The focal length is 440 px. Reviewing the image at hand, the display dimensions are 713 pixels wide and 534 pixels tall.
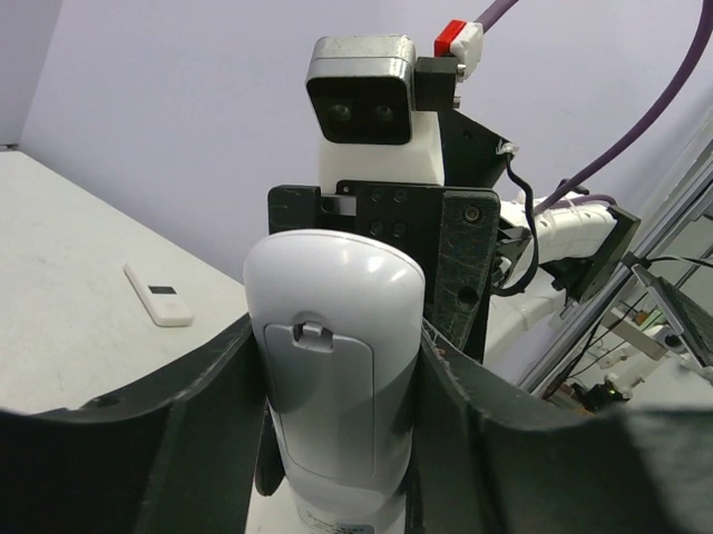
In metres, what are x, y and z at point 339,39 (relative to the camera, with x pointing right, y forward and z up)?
(-0.006, 0.174, 0.093)

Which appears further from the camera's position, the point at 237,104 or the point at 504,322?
the point at 237,104

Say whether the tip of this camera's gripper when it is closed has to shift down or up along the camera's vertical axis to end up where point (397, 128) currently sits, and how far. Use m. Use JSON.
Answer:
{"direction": "up", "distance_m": 0.078}

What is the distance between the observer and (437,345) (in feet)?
0.366

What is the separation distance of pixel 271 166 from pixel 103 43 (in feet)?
1.149

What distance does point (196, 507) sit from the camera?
0.077 meters

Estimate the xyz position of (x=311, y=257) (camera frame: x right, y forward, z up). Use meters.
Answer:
(-0.010, 0.100, 0.003)

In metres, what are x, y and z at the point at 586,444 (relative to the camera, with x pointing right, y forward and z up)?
(0.021, 0.039, -0.015)

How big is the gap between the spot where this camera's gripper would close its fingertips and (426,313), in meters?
0.040

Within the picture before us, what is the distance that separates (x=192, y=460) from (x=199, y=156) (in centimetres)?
78.0

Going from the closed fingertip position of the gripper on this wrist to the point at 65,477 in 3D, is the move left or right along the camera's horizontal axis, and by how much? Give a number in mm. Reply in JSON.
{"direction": "left", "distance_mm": 26}

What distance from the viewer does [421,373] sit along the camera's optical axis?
107 millimetres

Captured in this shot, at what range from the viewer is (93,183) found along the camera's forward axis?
2.669ft

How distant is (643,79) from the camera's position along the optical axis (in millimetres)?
684

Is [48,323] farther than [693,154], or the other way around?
[693,154]

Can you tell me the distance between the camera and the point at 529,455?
47mm

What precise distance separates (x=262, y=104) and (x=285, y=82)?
53 millimetres

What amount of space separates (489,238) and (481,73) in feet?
2.081

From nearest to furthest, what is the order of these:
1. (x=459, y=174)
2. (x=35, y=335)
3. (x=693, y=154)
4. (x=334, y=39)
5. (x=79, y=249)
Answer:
(x=334, y=39) < (x=459, y=174) < (x=35, y=335) < (x=79, y=249) < (x=693, y=154)

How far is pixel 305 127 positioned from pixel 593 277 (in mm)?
497

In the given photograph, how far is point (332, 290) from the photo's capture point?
98mm

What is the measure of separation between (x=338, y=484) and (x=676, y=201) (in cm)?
78.9

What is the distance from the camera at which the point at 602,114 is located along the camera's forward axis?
0.706 metres

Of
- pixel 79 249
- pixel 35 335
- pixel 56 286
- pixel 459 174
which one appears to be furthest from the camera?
pixel 79 249

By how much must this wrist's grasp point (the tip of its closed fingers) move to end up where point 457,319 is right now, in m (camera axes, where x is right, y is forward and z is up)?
(0.045, 0.020, -0.001)

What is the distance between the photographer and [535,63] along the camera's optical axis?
2.268ft

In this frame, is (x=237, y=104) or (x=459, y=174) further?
(x=237, y=104)
